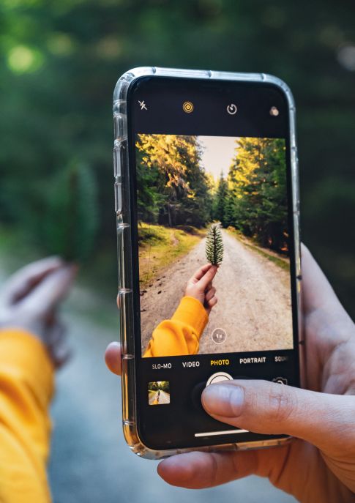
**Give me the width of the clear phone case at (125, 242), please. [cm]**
6.8 centimetres

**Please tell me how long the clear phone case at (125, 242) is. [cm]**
14.7 centimetres

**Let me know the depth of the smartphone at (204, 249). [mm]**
309 millimetres

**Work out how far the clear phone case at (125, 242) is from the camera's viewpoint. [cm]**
30.1 centimetres

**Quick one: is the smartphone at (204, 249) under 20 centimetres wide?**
yes

